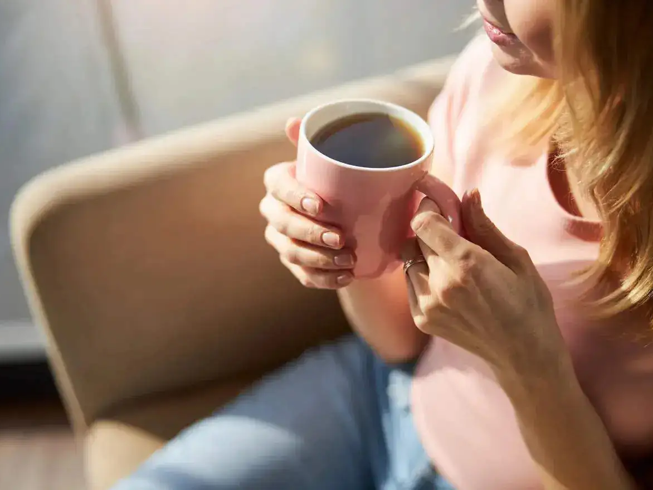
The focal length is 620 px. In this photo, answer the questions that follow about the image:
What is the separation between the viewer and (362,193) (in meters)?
0.48

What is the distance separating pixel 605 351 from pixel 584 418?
7cm

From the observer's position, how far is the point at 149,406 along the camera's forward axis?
2.90 feet

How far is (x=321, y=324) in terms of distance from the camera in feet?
3.19

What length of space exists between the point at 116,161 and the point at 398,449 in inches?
20.0

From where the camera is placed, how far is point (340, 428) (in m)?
0.79

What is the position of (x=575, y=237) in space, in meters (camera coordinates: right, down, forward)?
(0.24, -0.01, 0.60)

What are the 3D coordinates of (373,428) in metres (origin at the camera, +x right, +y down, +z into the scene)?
(0.06, 0.24, 0.81)

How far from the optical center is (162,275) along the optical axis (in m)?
0.81

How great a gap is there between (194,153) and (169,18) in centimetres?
47

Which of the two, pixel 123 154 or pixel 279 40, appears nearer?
pixel 123 154

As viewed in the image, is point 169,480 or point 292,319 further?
point 292,319

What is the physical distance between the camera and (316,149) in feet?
1.70

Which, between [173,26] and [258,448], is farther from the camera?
[173,26]

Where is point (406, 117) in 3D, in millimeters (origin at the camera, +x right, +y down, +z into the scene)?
(71, -112, 547)

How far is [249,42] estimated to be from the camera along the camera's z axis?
1175 mm

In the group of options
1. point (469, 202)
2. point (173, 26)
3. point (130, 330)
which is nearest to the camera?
point (469, 202)

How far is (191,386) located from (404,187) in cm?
57

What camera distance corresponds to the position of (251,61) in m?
1.21

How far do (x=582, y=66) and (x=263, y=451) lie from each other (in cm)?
54

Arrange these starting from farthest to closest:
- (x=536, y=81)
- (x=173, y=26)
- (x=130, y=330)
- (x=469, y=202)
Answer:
(x=173, y=26), (x=130, y=330), (x=536, y=81), (x=469, y=202)

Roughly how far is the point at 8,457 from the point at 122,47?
0.89 m

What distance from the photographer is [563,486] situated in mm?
588
